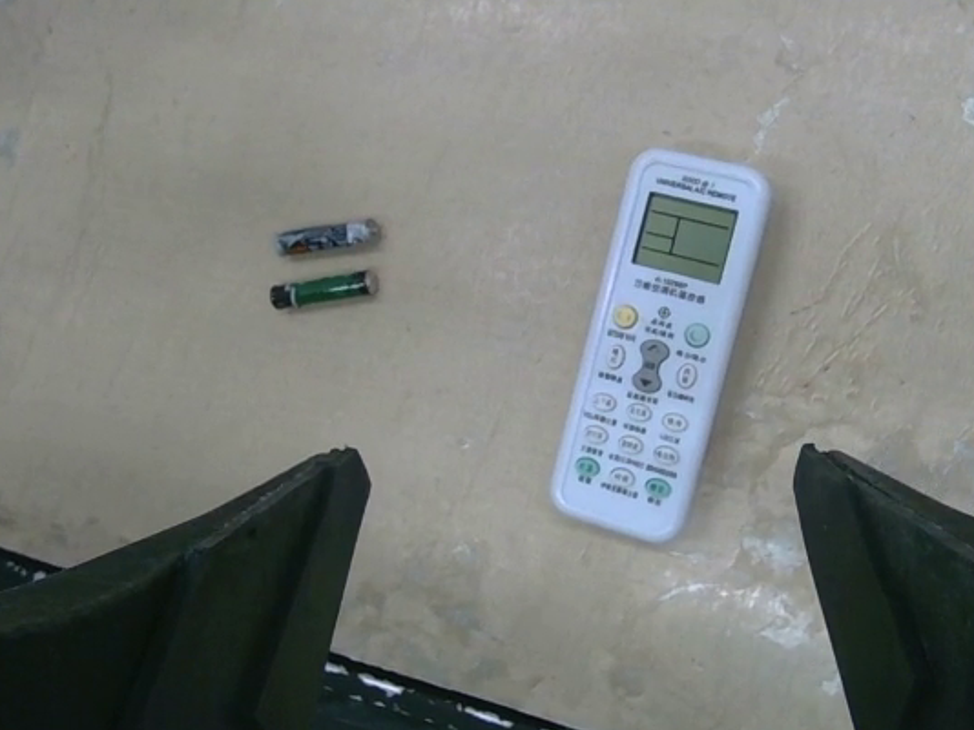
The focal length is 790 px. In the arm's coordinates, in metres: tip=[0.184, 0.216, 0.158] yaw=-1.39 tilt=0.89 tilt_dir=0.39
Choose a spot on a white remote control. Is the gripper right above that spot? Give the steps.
White remote control: at (695, 199)
Spot straight below the gripper: (674, 413)
Error right in the picture ≈ 0.008 m
Error up in the picture ≈ 0.073 m
Picture right, in the arm's axes = (cos(yaw), sin(yaw)) = (cos(-1.39), sin(-1.39)) = (0.180, -0.984)
Picture up, in the arm's axes = (-sin(yaw), cos(yaw)) = (0.984, 0.180)
Move = error right · picture right + error up · picture up = 0.008 · (0.180, -0.984) + 0.073 · (0.984, 0.180) = (0.073, 0.005) m
New position = tip + move = (0.184, 0.216) + (0.073, 0.005) = (0.257, 0.221) m
Length of the move = √(0.073² + 0.005²) = 0.073 m
Lined up (within 0.02 m)? 0.073 ≥ 0.02, so no
